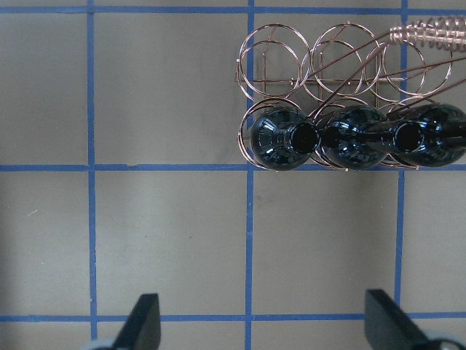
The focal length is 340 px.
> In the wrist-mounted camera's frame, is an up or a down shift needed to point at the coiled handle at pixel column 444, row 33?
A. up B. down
A. up
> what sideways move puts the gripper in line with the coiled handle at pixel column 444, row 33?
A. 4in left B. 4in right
B. 4in right
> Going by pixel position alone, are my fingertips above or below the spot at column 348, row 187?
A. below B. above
A. below
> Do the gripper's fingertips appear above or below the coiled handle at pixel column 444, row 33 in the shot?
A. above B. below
B. below
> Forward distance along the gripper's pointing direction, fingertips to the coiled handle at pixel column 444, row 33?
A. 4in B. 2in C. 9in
B. 2in
